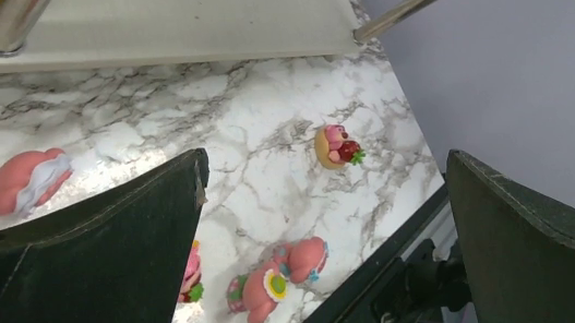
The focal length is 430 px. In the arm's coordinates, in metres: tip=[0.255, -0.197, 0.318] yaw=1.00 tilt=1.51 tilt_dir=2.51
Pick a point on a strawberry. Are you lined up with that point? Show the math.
Strawberry: at (351, 154)
Where the gripper would land if lowered vertically: (46, 288)
Gap right in the image ≈ 0.289 m
Gap up in the image ≈ 0.211 m
Image right, in the arm's axes = (cos(yaw), sin(yaw)) = (cos(1.00), sin(1.00)) = (0.540, 0.841)
Image up, in the arm's axes = (-sin(yaw), cos(yaw)) = (-0.841, 0.540)
Move = gap right × image right + gap up × image up = 0.289 × (0.540, 0.841) + 0.211 × (-0.841, 0.540) = (-0.021, 0.357) m
Goal = tip + move = (0.255, -0.197) + (-0.021, 0.357) = (0.234, 0.160) m
Distance to move = √((-0.021)² + 0.357²) = 0.358 m
Lined up (within 0.02 m)? 0.358 ≥ 0.02, so no
